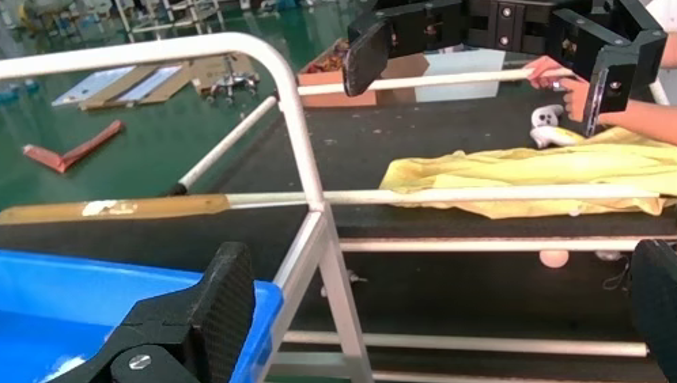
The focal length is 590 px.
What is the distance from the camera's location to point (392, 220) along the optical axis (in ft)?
3.89

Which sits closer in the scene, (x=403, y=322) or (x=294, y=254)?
(x=294, y=254)

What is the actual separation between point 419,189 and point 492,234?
0.18 metres

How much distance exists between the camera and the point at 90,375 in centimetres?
10.9

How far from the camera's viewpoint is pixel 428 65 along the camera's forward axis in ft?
6.97

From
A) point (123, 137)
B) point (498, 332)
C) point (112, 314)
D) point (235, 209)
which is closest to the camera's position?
point (112, 314)

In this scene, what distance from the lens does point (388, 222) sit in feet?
3.88

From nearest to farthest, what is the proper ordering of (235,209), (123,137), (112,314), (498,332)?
(112,314)
(235,209)
(498,332)
(123,137)

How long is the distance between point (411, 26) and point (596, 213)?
2.868ft

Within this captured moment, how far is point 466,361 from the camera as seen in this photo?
4.200 ft

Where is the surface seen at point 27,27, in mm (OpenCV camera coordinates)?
(-3278, -1733, 6808)

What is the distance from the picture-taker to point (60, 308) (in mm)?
667

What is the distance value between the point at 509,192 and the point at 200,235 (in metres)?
0.57

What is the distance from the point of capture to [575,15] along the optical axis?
0.927 ft

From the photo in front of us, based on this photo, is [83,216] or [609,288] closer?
[83,216]

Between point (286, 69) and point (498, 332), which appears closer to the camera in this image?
point (286, 69)

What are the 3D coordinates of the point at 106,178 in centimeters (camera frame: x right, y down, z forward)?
(-145.5, -7.4, 395.0)

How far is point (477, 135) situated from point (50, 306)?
1.11 meters

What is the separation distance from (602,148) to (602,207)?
124 mm

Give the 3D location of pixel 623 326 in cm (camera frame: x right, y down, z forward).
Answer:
(67.1, 31.8, 131.1)

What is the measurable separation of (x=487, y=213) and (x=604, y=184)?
224 mm

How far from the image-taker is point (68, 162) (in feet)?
13.62

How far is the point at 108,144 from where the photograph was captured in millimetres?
4460
